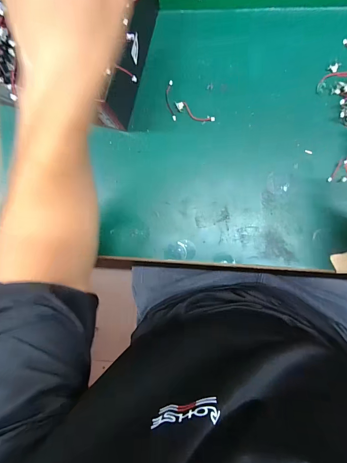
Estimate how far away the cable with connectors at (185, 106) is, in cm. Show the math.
Edge pixels: (175, 103), (213, 122)
Real size ≈ 5.8 cm
Size in pixels = √((213 − 175)² + (122 − 103)²) = 42 px
Focal length ≈ 290 px
Distance from the camera = focal length × real size / size in pixels = 290 × 5.8 / 42 = 40.0 cm
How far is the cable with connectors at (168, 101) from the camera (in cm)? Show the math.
Edge pixels: (169, 80), (174, 121)
Real size ≈ 5.7 cm
Size in pixels = √((174 − 169)² + (121 − 80)²) = 41 px
Distance from the camera = focal length × real size / size in pixels = 290 × 5.7 / 41 = 40.3 cm
